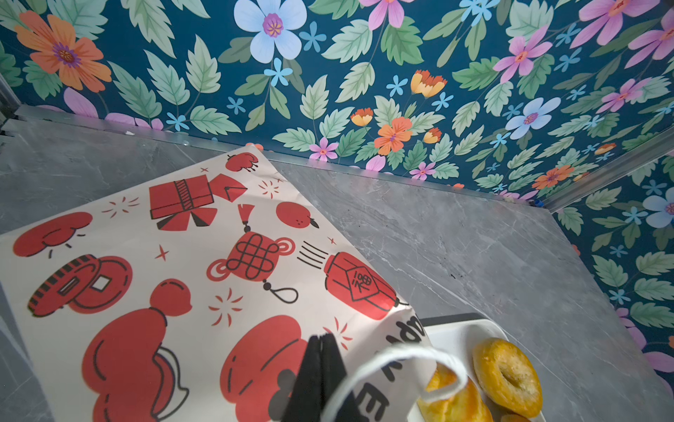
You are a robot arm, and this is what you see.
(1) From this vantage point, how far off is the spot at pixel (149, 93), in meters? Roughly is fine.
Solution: 0.35
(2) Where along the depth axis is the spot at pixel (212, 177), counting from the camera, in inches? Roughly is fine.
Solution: 8
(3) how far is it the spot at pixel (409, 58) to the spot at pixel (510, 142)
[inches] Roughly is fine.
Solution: 13
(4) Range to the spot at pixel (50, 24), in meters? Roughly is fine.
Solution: 0.27
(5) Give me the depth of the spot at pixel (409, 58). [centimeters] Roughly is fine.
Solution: 35
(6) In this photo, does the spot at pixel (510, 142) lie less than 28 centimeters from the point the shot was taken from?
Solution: No
